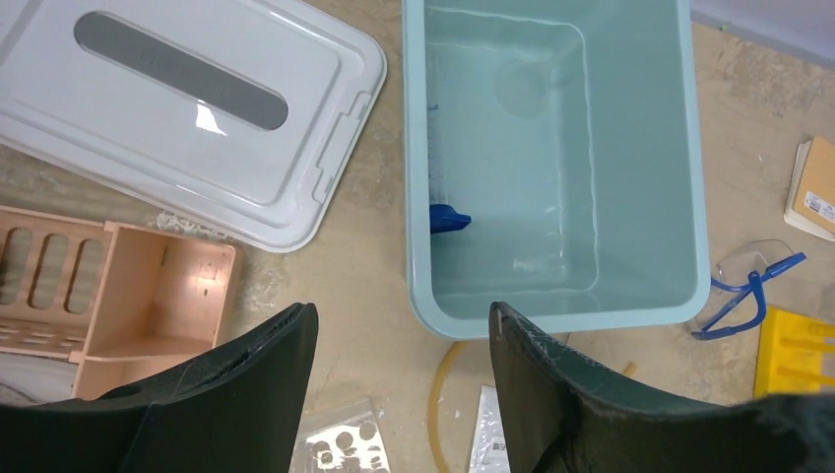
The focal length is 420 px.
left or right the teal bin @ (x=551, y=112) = right
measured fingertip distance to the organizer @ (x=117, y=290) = 230 millimetres
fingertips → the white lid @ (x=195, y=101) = 300 millimetres
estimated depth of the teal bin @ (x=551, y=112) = 434 millimetres
